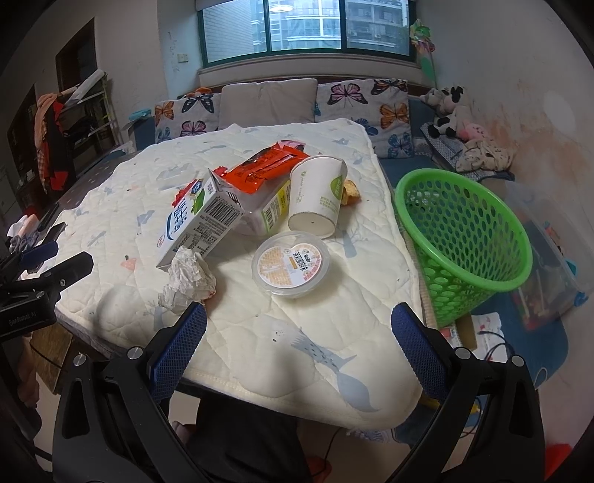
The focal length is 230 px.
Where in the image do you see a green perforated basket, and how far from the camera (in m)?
[464,242], 0.412 m

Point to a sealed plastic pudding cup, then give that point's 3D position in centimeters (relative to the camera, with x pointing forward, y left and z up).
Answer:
(291, 264), at (20.3, 0.6, -2.2)

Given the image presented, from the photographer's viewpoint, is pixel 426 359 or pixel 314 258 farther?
pixel 314 258

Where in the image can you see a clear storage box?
(550, 260)

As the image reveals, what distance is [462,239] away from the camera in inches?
16.35

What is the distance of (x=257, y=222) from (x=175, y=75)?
1935mm

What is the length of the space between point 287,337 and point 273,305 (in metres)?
0.036

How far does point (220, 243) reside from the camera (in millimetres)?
272

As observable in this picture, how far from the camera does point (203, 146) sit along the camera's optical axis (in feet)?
1.886

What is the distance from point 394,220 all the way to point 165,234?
0.284m

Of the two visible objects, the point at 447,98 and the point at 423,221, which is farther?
the point at 447,98

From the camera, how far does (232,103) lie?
1.149 m

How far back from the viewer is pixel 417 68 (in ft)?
4.637

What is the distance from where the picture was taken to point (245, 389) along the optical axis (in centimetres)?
15.1

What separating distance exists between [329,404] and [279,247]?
0.150m

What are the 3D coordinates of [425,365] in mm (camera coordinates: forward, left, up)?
(69, -49, -49)

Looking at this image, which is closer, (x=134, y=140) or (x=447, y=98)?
(x=447, y=98)

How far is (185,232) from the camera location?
0.658ft

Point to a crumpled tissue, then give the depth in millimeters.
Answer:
[189,279], 179 millimeters

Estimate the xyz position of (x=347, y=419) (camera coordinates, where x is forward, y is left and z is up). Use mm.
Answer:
(132, -37, -137)

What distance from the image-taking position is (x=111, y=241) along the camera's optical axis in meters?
0.293
